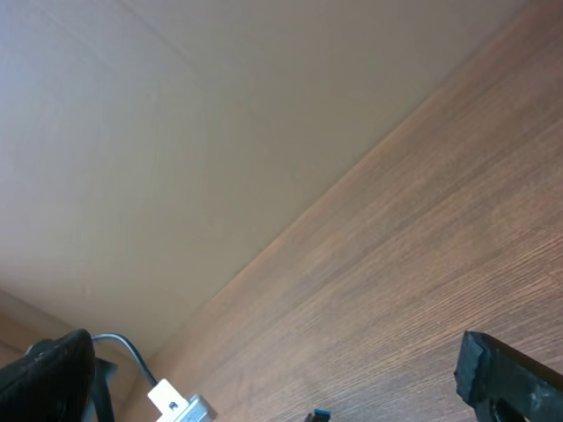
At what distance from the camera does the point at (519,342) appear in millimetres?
236 mm.

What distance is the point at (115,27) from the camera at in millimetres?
557 mm.

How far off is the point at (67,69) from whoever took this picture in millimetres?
604 mm.

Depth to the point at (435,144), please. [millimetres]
458 mm.

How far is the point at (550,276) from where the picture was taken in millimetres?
244 mm.

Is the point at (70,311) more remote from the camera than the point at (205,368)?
Yes.

